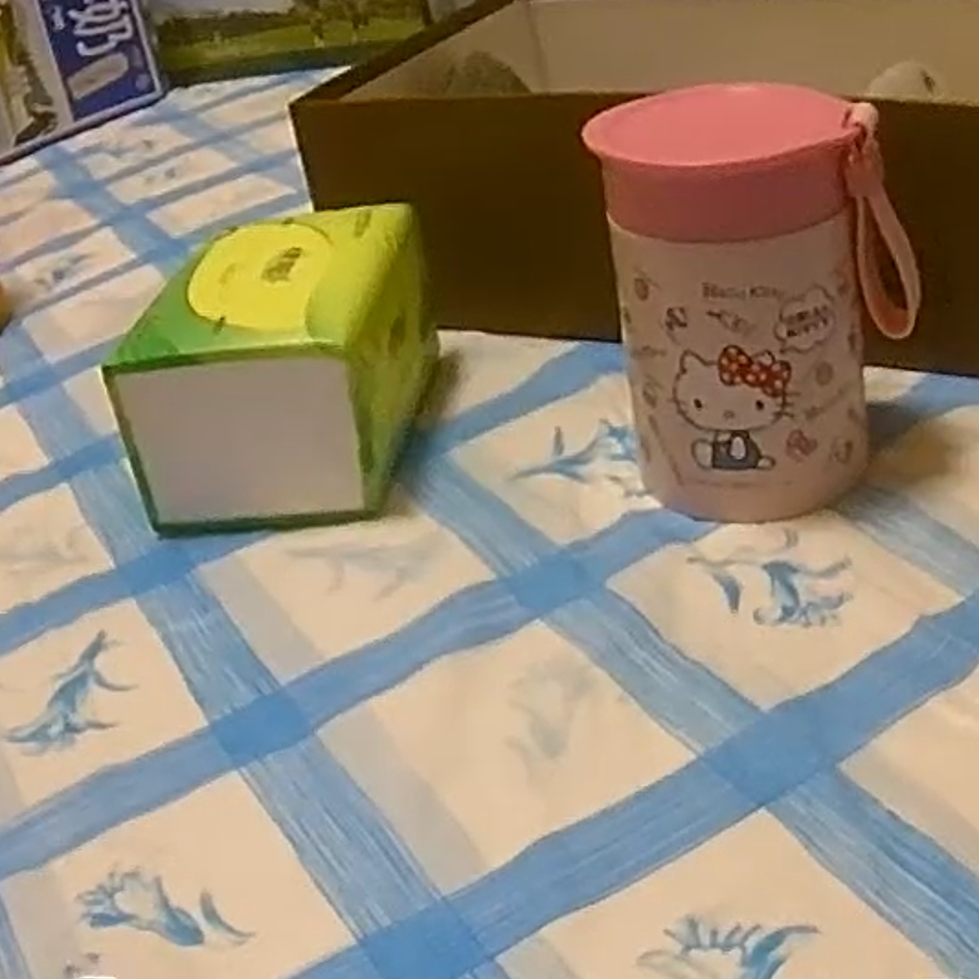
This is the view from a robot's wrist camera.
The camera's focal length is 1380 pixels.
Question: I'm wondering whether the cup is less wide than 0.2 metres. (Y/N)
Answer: Y

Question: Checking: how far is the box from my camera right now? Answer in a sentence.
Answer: Relative to the camera, the box sits at a depth of 0.589 metres.

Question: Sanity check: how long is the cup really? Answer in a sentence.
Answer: The real-world length of the cup comes to approximately 0.156 metres.

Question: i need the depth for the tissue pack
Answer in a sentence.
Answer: The range from the camera to the tissue pack is 0.486 metres.

